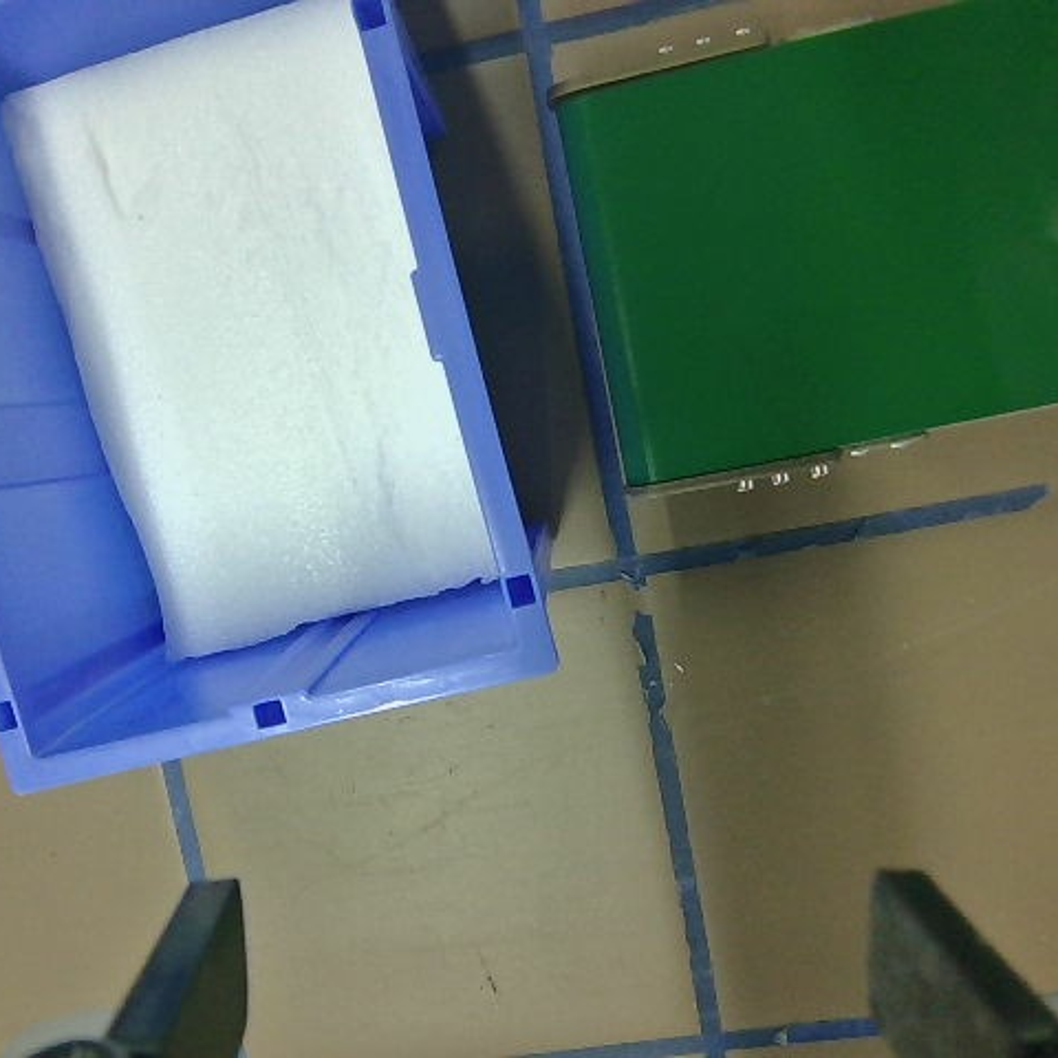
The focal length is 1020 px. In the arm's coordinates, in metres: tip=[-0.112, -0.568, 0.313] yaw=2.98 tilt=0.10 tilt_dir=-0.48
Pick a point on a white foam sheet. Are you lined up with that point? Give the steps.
White foam sheet: at (210, 186)
Where the gripper would land: (562, 663)
Offset right in the image ≈ -0.149 m
Offset up in the image ≈ 0.184 m
Image right, in the arm's axes = (cos(yaw), sin(yaw)) = (cos(2.98), sin(2.98)) = (-0.987, 0.161)
Image up, in the arm's axes = (-sin(yaw), cos(yaw)) = (-0.161, -0.987)
Move = offset right × image right + offset up × image up = -0.149 × (-0.987, 0.161) + 0.184 × (-0.161, -0.987) = (0.117, -0.206) m
Target = tip + move = (-0.112, -0.568) + (0.117, -0.206) = (0.005, -0.774) m
Length of the move = √(0.117² + (-0.206)²) = 0.237 m
Lined up (within 0.02 m)? 0.237 ≥ 0.02, so no
